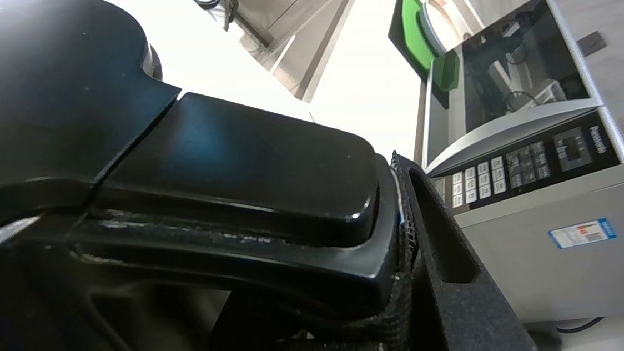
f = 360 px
Looking at this photo, is pixel x=434, y=62 or pixel x=274, y=41 farther from where the picture was taken?
pixel x=274, y=41

distance from camera to pixel x=467, y=100? Measure in m. Roughly is fine.
0.63

Estimate how far pixel x=457, y=52 lies from pixel x=467, y=100 in the physical scene. Measure in m. Roughly is fine.
0.20

Camera distance of pixel x=597, y=105? Measure in m. Roughly is fine.
0.42

Distance of pixel x=605, y=188 from camera < 0.61 m? (Y/N)
Y

Depth estimate for pixel x=457, y=52, please. Measure in m. Roughly is fine.
0.78

